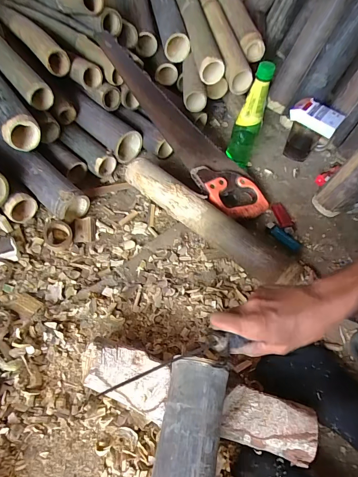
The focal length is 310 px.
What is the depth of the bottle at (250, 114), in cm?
64.0
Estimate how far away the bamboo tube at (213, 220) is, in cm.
60.8
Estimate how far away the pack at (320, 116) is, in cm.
67.0
